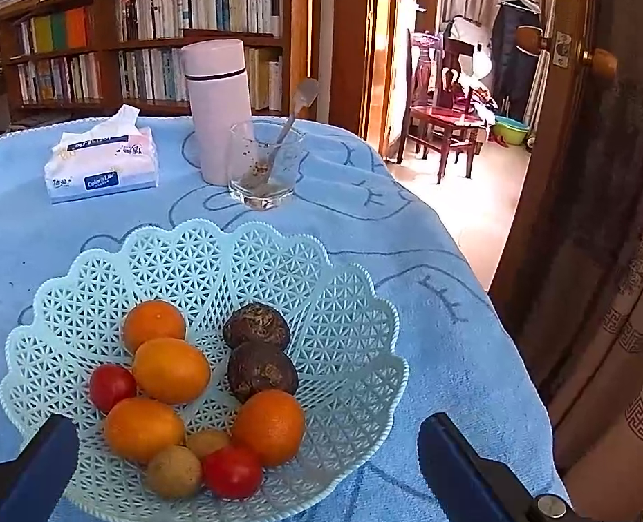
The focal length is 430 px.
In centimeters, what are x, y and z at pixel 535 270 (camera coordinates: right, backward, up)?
(56.8, -102.2, -1.2)

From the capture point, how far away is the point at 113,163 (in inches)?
16.27

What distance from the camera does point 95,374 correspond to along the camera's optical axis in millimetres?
206

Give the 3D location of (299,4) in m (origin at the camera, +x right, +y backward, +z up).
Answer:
(-0.031, -1.126, 0.781)

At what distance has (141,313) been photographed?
24.2 cm

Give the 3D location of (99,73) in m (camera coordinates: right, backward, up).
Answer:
(-0.887, -1.487, 0.819)

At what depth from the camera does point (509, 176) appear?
3.088 meters

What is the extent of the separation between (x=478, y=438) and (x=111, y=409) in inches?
7.70

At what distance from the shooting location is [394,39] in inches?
89.95

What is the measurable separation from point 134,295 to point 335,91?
132.2 cm

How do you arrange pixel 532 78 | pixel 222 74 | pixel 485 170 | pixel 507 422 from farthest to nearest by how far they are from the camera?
pixel 532 78, pixel 485 170, pixel 222 74, pixel 507 422

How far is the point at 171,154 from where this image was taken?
51.5cm

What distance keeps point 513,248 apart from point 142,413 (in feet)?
2.334

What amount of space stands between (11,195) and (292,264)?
378 millimetres

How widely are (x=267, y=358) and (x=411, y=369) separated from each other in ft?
0.299

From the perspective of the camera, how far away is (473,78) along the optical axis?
2849 mm

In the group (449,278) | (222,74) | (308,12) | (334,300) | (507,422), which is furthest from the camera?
(308,12)

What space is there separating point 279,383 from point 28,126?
223.1 centimetres

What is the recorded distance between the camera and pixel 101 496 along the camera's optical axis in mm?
143

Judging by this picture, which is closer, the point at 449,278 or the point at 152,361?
the point at 152,361

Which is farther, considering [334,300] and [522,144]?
[522,144]

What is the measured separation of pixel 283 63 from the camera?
1196mm

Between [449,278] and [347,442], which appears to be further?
[449,278]
